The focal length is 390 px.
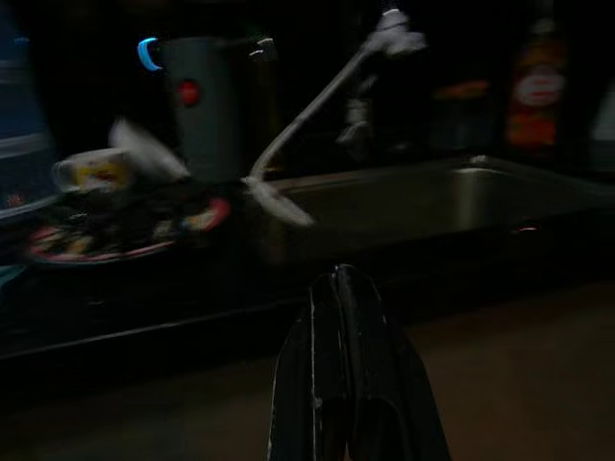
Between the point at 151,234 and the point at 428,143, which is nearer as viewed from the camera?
the point at 151,234

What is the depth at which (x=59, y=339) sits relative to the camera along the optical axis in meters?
0.27

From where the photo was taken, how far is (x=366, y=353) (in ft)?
0.24

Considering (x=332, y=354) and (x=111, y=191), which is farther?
(x=111, y=191)

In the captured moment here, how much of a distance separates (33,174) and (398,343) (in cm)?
65.6

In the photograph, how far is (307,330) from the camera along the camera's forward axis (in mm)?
83

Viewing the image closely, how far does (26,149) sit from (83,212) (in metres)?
0.19

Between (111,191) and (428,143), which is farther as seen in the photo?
(428,143)

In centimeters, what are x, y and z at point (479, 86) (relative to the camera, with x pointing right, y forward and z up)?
(35.2, 78.2, 27.9)

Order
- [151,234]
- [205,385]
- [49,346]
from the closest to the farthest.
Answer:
[49,346], [205,385], [151,234]

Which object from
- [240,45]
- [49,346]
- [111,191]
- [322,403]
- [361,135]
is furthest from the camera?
[361,135]

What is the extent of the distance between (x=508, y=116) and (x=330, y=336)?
33.36 inches

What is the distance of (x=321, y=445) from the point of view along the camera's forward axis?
0.06m

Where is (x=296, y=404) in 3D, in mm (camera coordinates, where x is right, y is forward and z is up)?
(-2, 67, -32)

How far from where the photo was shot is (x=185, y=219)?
43.7 cm

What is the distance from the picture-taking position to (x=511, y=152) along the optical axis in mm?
776

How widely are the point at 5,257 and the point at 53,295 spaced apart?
0.15 metres

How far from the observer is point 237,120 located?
0.67 m

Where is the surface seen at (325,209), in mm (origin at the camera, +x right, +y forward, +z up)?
(34, 749, 27)

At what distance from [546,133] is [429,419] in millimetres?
847

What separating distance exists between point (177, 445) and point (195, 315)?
147mm

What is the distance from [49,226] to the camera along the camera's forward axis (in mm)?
440

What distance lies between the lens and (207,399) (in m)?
0.33
